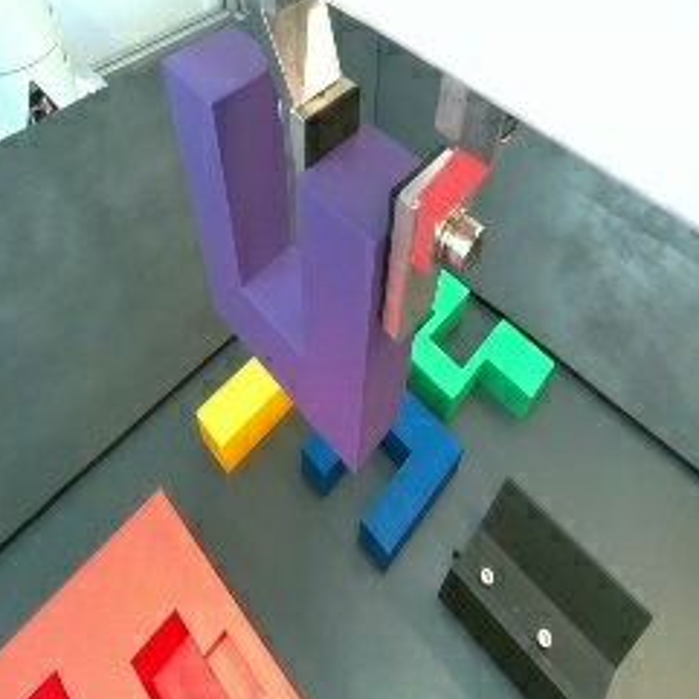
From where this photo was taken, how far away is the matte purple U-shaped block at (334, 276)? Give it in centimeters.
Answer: About 15.0 centimeters
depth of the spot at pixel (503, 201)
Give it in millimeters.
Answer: About 494 millimeters
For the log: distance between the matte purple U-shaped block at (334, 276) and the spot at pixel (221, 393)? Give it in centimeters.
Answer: About 27.5 centimeters
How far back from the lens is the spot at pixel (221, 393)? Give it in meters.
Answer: About 0.399 meters
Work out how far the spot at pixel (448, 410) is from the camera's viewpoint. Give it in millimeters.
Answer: About 430 millimeters
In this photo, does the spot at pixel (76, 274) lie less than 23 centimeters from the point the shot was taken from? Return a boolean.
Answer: False
